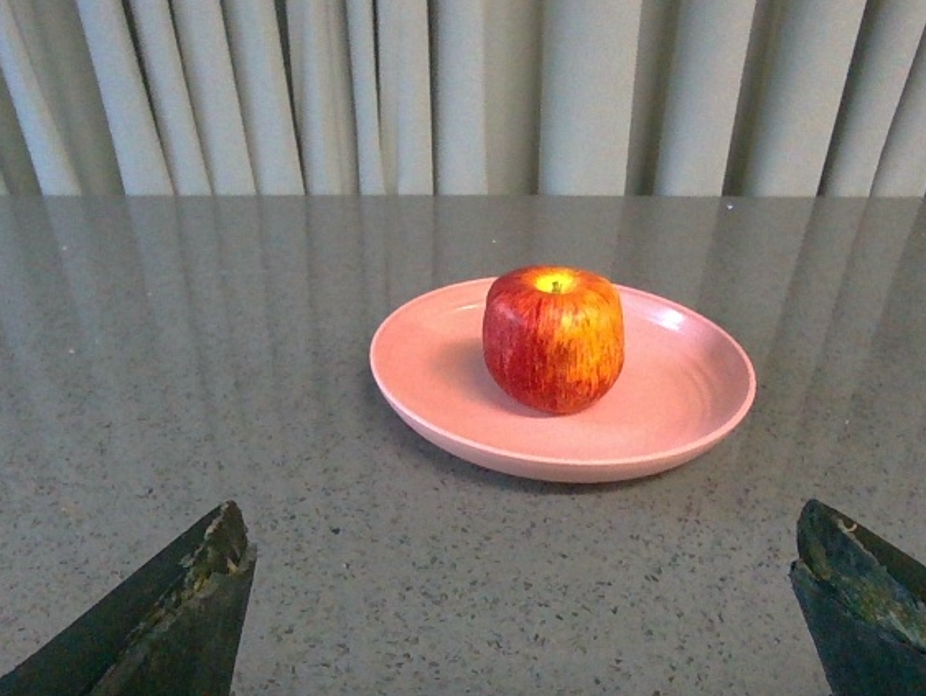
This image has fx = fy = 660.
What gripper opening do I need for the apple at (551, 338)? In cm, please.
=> 6.7 cm
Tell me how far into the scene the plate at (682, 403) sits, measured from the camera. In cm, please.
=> 34.1 cm
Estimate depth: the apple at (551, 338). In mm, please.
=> 300 mm
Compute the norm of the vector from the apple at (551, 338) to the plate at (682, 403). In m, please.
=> 0.091 m
